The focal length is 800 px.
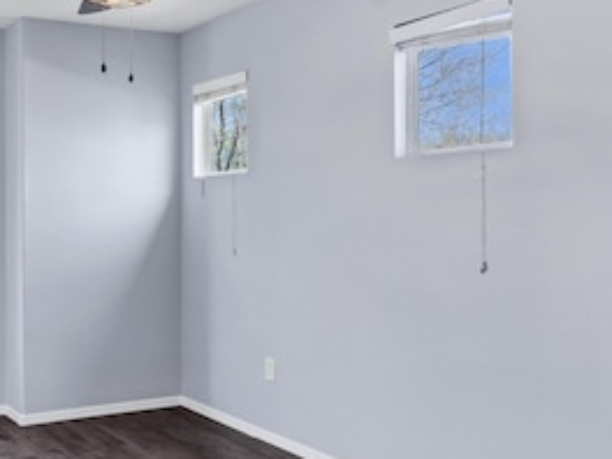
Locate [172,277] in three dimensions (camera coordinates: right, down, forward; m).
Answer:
(-0.93, 0.33, 5.51)

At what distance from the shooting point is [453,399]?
369 centimetres

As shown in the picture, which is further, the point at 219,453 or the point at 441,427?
the point at 219,453

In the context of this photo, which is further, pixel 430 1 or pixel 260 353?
pixel 260 353

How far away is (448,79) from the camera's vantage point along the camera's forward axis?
150 inches

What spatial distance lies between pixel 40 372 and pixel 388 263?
7.80 feet

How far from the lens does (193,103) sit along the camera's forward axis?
214 inches

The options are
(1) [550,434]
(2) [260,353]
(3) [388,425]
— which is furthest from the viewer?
(2) [260,353]

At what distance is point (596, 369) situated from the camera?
125 inches

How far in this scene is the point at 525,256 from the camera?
3.42 m

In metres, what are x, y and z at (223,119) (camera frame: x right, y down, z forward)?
(-0.55, -0.72, 5.26)

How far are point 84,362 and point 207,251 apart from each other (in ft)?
3.59

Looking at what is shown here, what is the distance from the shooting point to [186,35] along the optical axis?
18.0 ft

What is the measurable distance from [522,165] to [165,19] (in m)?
2.65

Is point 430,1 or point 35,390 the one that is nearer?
point 430,1

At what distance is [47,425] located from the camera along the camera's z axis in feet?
16.0

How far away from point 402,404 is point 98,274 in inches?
88.5

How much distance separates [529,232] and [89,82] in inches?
119

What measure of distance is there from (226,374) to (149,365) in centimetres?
63

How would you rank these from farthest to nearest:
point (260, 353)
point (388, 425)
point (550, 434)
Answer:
1. point (260, 353)
2. point (388, 425)
3. point (550, 434)

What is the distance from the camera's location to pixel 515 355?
3445 millimetres

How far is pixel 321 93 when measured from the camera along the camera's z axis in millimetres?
4370

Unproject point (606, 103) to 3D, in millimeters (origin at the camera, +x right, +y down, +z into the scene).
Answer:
(1046, -454, 3178)
